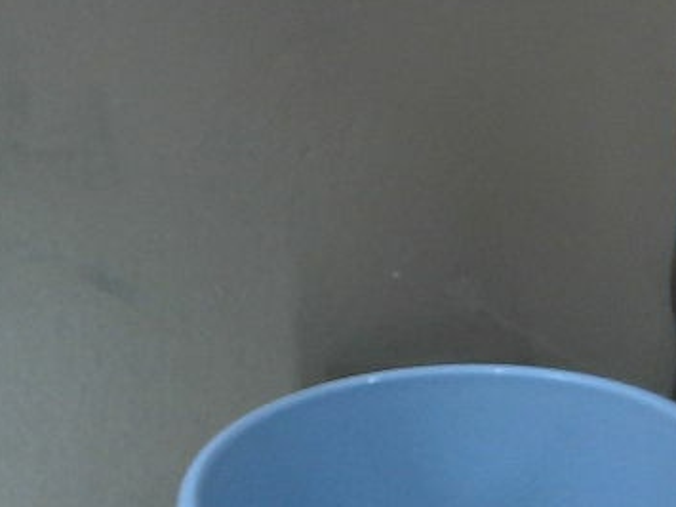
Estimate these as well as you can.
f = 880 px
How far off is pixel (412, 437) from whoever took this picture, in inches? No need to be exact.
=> Around 6 in
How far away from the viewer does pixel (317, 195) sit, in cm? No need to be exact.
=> Around 16 cm
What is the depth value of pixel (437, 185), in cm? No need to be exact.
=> Around 16 cm
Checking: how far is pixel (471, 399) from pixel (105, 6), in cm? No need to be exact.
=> Around 9 cm
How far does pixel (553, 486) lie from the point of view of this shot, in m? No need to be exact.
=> Around 0.15 m
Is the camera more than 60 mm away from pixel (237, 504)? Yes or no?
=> Yes
